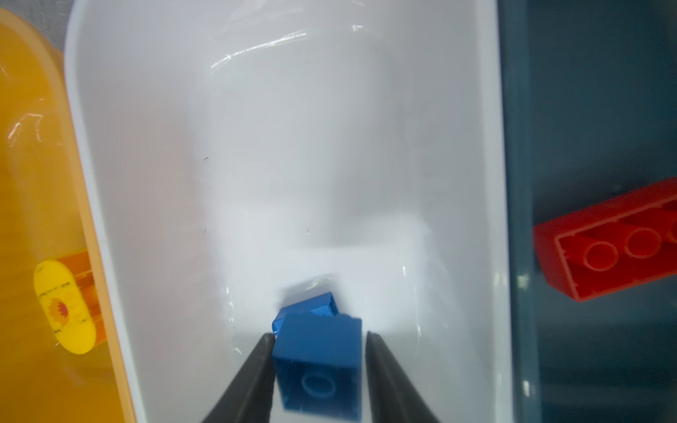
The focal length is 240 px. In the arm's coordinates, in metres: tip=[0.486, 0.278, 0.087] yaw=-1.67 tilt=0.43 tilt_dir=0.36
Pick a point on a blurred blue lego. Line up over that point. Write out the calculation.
Blurred blue lego: pixel (318, 362)
Where the gripper would land: (318, 346)
Error right in the picture ≈ 0.003 m
Error up in the picture ≈ 0.006 m (measured in the arm's xy plane; from this camera angle, the point appears below the landing spot)
Picture right, in the arm's axes = (cos(yaw), sin(yaw)) = (cos(-1.67), sin(-1.67)) = (-0.099, -0.995)
Picture up, in the arm's axes = (-sin(yaw), cos(yaw)) = (0.995, -0.099)
Move = error right × picture right + error up × picture up = 0.003 × (-0.099, -0.995) + 0.006 × (0.995, -0.099) = (0.006, -0.004) m
Target = tip + move = (0.486, 0.278) + (0.006, -0.004) = (0.492, 0.274) m
Length of the move = √(0.006² + (-0.004)²) = 0.007 m
Lined up before moving (within 0.02 m)? 0.007 < 0.02, so yes
